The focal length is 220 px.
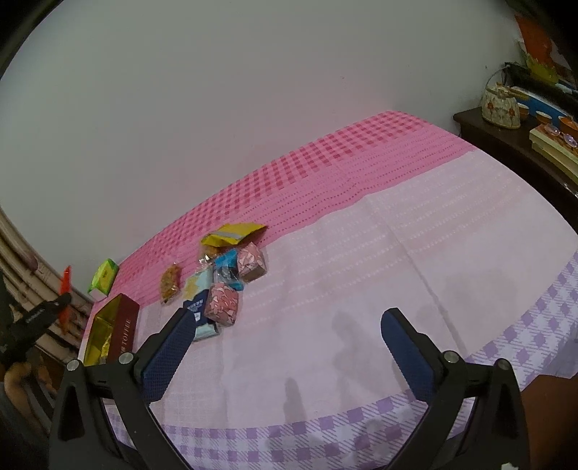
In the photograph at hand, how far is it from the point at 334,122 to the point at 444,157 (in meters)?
0.300

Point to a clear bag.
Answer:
[170, 283]

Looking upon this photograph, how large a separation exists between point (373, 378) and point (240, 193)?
1.476ft

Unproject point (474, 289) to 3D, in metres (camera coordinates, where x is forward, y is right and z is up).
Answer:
(0.153, 0.177, -0.042)

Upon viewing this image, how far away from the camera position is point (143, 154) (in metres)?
0.460

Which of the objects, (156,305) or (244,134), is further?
(244,134)

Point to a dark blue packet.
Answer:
[195, 307]

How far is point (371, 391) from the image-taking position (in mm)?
148

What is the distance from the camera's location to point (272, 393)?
18.4cm

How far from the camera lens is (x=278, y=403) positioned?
175mm

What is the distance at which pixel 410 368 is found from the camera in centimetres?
6.9

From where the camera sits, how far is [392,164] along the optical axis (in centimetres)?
32.1

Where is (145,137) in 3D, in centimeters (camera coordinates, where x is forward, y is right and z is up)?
(43.2, -36.2, 27.4)

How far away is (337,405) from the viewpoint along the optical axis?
15.3cm

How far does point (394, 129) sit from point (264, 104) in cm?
29.7

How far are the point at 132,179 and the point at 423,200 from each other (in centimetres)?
67.6

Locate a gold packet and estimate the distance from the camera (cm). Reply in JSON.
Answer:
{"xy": [233, 235], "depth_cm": 33.8}

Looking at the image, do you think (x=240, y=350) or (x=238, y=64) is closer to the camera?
(x=240, y=350)

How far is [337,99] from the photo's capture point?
1.468 ft
